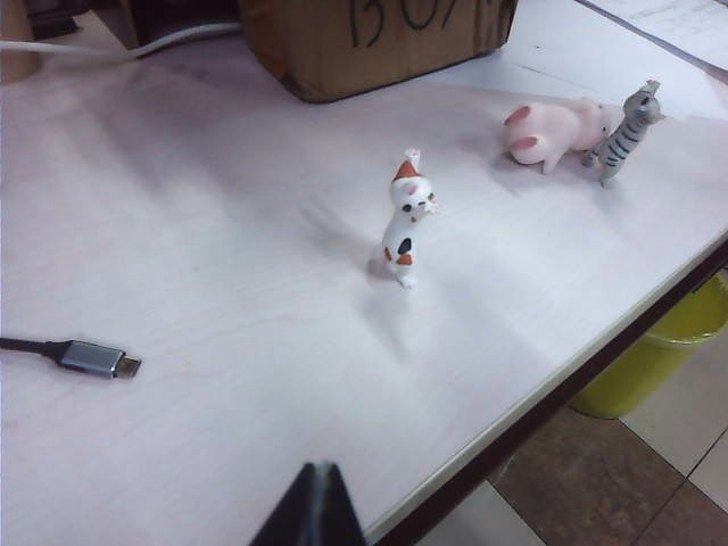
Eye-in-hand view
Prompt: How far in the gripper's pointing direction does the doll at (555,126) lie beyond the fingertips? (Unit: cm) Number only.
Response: 23.9

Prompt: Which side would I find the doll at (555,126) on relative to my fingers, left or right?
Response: right

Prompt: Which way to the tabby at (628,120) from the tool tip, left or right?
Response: right

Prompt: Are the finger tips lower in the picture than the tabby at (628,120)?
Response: yes

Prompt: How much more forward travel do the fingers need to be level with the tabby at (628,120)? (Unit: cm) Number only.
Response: 21.5

